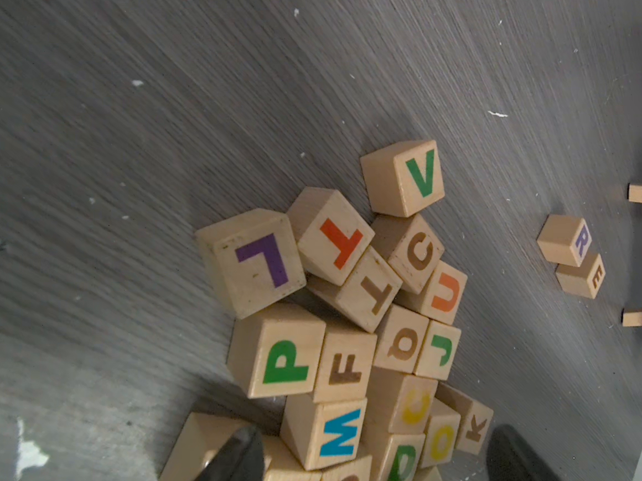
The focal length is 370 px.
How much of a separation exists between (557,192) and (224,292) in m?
0.308

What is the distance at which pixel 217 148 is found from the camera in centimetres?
15.8

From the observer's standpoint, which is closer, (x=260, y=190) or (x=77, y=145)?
(x=77, y=145)

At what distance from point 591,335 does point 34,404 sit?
1.594 feet

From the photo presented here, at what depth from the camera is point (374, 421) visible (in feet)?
0.652

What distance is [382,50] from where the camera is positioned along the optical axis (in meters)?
0.194

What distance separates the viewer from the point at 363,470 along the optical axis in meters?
0.182

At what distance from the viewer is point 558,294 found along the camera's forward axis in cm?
33.7

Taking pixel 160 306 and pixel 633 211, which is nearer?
pixel 160 306

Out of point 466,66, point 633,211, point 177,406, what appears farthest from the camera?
point 633,211

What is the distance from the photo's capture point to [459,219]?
24.5 cm

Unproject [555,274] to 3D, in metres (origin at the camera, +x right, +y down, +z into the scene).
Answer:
(0.222, 0.030, 0.328)

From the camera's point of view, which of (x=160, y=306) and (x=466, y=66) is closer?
(x=160, y=306)

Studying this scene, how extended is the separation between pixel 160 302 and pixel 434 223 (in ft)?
0.523

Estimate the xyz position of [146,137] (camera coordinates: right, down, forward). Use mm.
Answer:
(-63, -35, 145)

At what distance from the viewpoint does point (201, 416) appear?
0.163 meters

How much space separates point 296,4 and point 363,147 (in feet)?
0.222

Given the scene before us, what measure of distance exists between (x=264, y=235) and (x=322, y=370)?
0.204ft

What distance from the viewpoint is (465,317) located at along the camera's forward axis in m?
0.260

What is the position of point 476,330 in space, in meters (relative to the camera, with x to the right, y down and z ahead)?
(0.118, 0.064, 0.269)

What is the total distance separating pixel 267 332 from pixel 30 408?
0.263 ft

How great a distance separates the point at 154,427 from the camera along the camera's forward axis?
158 millimetres

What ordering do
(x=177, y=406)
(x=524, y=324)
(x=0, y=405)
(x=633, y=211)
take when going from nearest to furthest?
(x=0, y=405) < (x=177, y=406) < (x=524, y=324) < (x=633, y=211)
